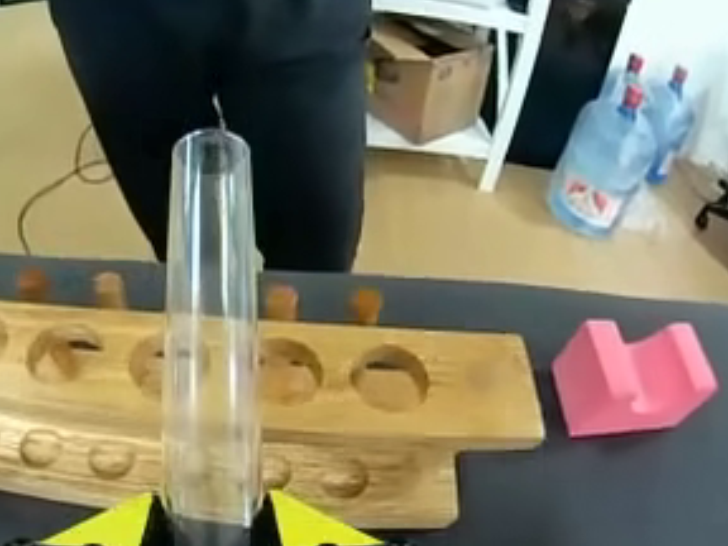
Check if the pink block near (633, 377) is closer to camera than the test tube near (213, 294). No.
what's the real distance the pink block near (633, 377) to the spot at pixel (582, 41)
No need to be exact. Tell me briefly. My estimate is 155 centimetres.
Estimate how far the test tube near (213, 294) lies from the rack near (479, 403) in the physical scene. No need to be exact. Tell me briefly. 8 centimetres or so.
